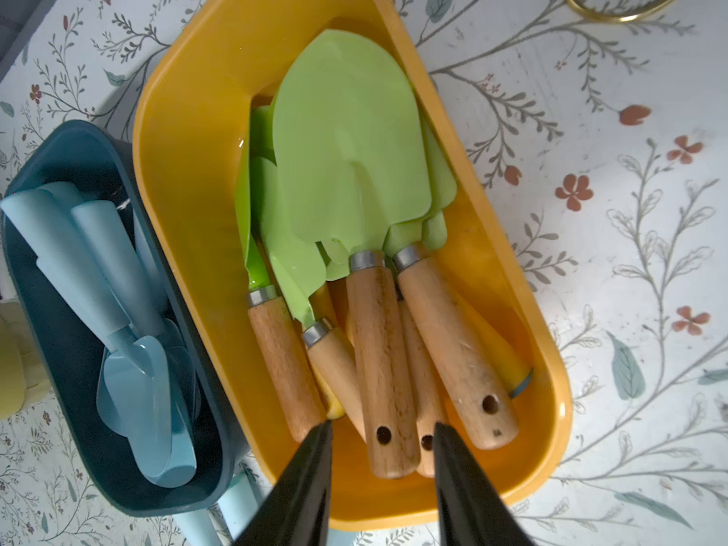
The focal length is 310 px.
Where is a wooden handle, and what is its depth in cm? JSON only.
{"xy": [382, 365], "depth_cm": 12.8}
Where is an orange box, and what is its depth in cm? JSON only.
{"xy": [227, 61], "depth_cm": 16.8}
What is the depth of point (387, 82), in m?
0.132
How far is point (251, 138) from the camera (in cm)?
18.1
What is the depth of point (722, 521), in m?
0.155
